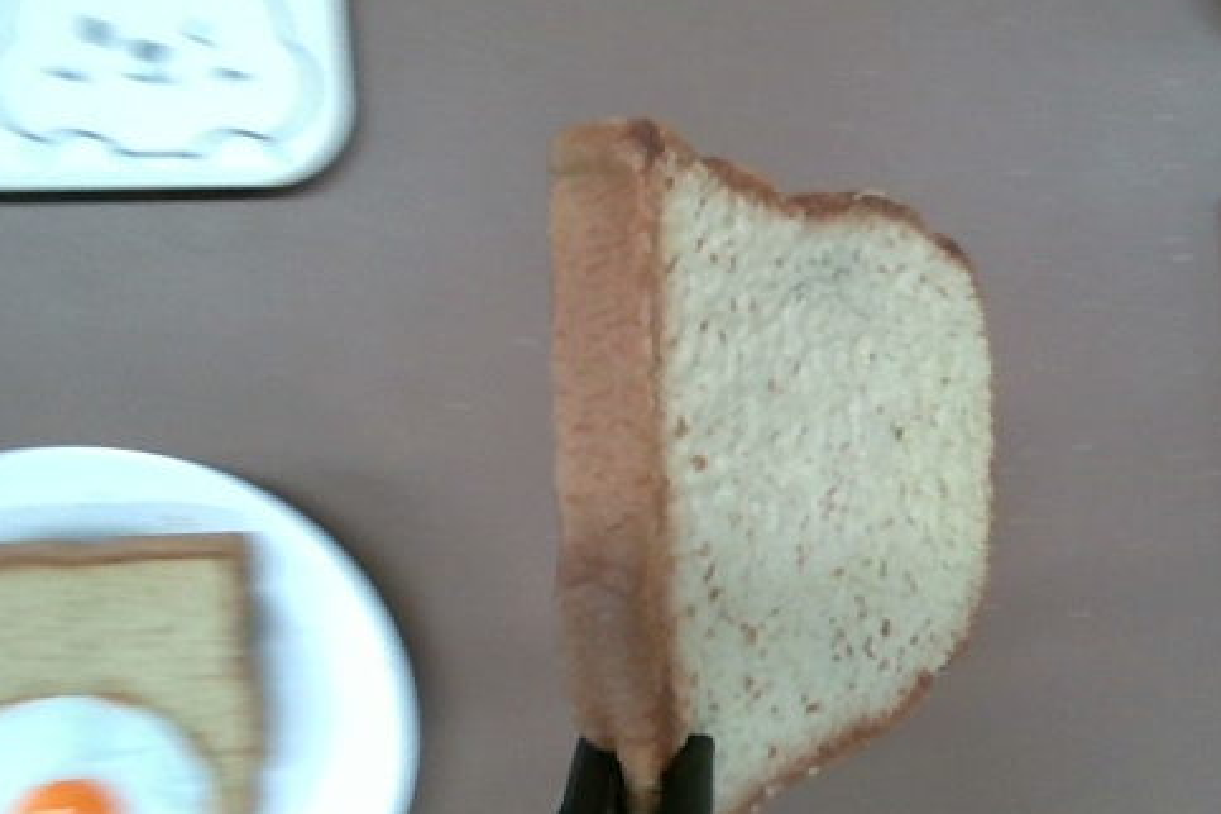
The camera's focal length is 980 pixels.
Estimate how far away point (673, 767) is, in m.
0.14
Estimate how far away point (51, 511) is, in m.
0.35
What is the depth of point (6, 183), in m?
0.36
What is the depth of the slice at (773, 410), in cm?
16.9
